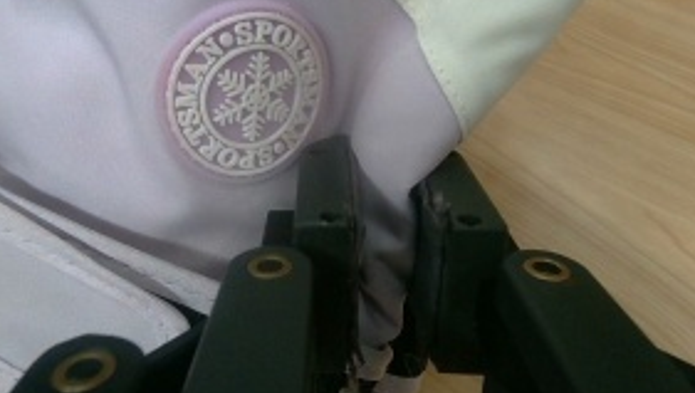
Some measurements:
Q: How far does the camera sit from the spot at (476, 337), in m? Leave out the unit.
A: 0.082
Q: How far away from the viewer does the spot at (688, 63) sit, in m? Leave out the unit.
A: 0.250
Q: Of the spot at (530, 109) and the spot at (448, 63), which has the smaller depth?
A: spot at (448, 63)
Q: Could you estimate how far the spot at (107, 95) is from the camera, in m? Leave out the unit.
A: 0.081
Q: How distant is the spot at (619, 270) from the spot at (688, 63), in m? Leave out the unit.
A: 0.106
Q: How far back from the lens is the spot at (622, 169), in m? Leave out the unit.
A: 0.238
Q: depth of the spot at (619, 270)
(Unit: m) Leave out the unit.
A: 0.224
